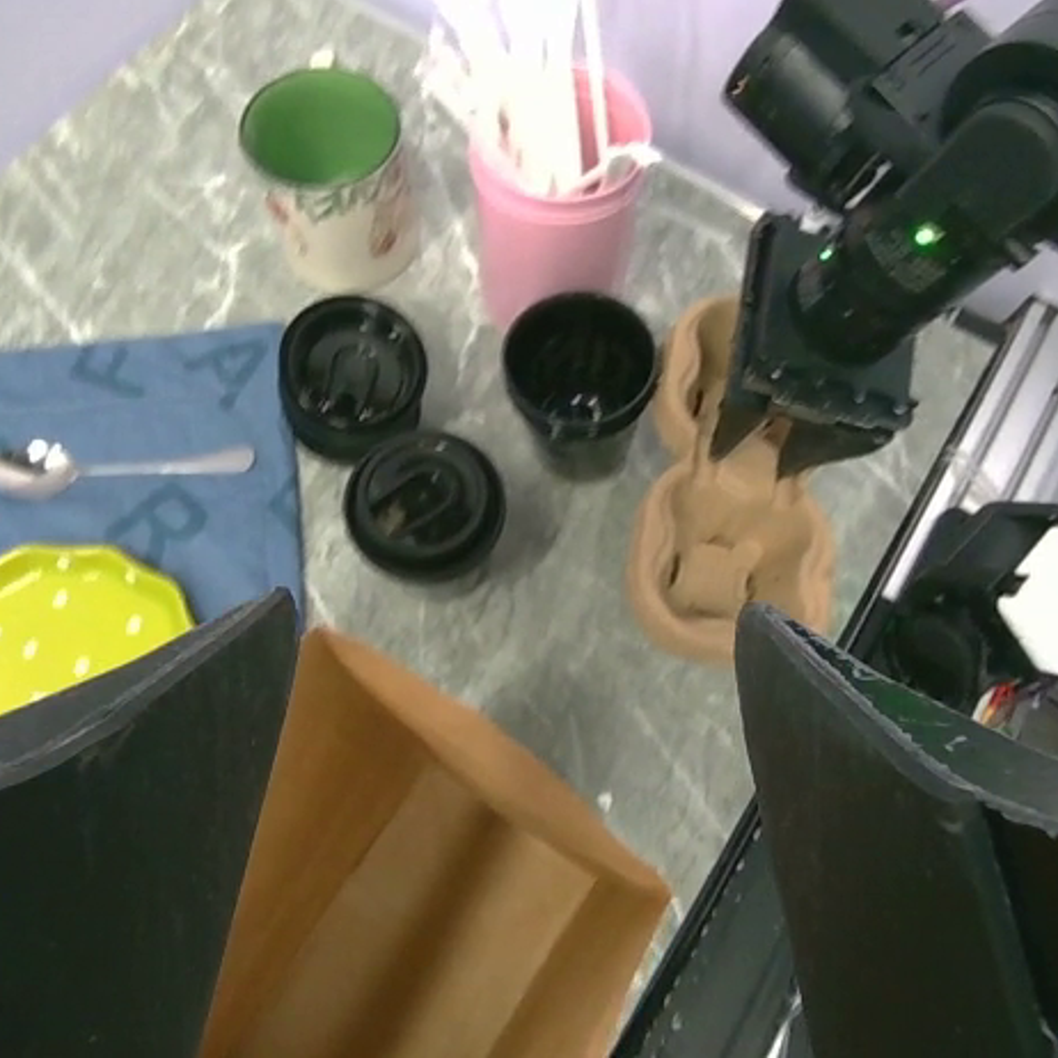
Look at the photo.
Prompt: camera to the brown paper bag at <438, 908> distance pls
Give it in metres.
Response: 0.502

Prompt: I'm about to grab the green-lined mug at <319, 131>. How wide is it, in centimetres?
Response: 9.6

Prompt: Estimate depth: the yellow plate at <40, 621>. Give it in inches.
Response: 21.5

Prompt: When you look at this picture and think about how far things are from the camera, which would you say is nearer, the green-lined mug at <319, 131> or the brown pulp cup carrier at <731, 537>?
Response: brown pulp cup carrier

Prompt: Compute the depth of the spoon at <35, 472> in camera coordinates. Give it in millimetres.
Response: 577

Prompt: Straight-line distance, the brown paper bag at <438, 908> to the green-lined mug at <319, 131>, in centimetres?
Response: 50.1

